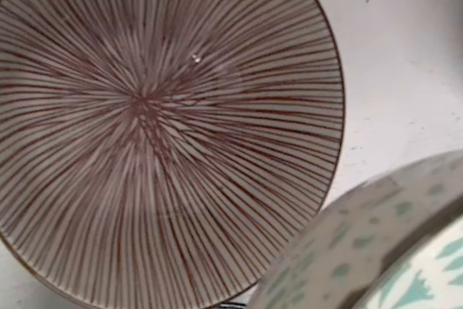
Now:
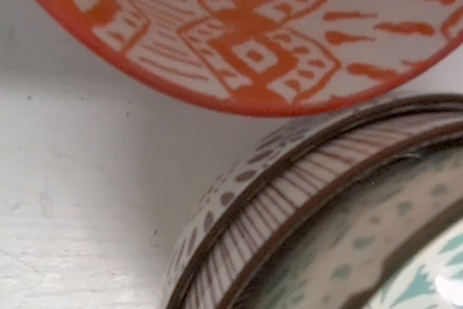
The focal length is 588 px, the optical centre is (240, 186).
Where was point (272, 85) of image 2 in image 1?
out of view
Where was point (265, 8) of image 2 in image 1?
out of view
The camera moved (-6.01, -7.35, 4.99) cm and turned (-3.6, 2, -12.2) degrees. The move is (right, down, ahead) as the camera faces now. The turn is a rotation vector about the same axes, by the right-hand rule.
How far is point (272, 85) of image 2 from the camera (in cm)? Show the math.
Same point in image 1: out of view, so can't triangulate
Depth: about 10.9 cm
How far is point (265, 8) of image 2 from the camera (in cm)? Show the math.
Same point in image 1: out of view, so can't triangulate
Depth: about 13.0 cm
